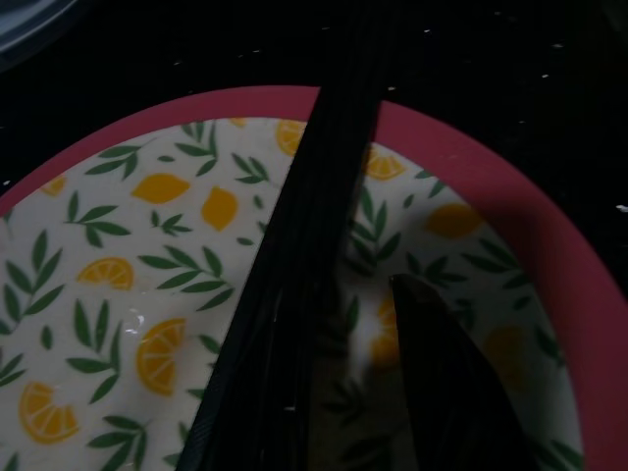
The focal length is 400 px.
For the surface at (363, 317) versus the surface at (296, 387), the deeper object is the surface at (363, 317).
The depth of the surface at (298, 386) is 3 in.
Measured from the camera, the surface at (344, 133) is 5 in away.
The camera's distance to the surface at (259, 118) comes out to 6 in.
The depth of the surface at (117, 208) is 6 in.
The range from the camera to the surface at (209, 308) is 5 in.
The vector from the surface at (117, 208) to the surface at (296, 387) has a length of 4 in.
